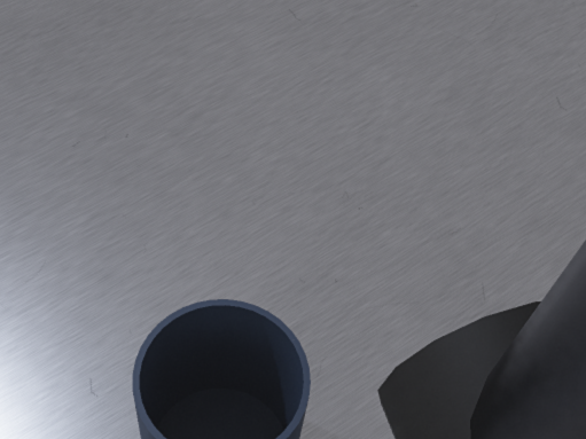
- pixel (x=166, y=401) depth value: 20 inches
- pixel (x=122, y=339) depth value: 22 inches
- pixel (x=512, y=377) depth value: 12 inches
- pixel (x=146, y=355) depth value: 17 inches
